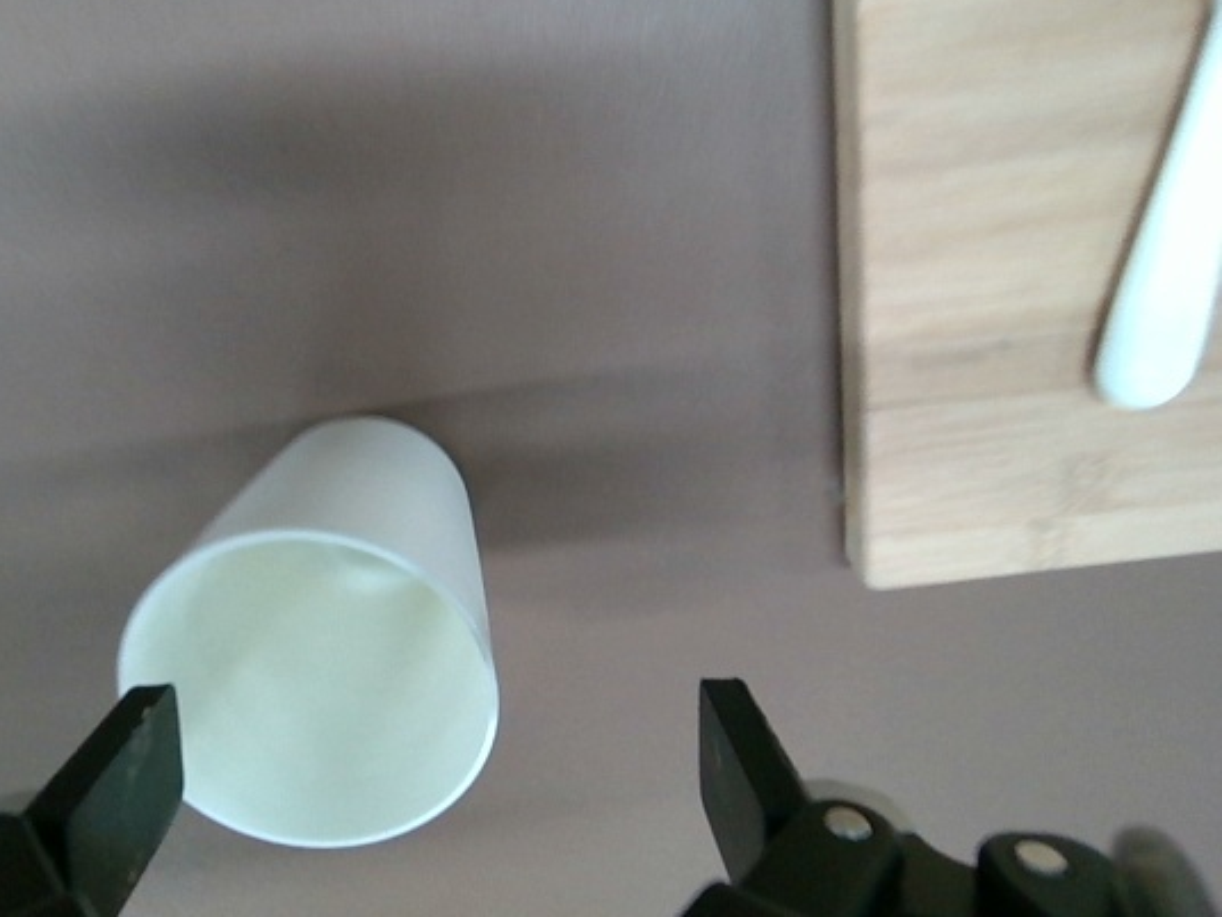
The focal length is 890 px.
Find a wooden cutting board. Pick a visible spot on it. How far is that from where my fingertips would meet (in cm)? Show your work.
Where the fingertips would meet: pixel (439, 694), depth ≈ 16.4 cm
Wooden cutting board: pixel (1022, 3), depth ≈ 19.0 cm
Forward = object depth - fingertip depth = 19.0 - 16.4 = 2.6 cm
Right of the fingertips ≈ 12.5 cm
Down from the fingertips ≈ -14.0 cm
Straight-line distance = sqrt(forward^2 + right^2 + down^2) = sqrt(2.6^2 + 12.5^2 + (-14.0)^2) = 18.9 cm
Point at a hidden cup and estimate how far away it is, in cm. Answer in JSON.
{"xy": [318, 630], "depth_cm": 22.5}
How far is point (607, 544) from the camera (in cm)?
25.0
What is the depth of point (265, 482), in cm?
19.5
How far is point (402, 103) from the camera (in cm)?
21.1
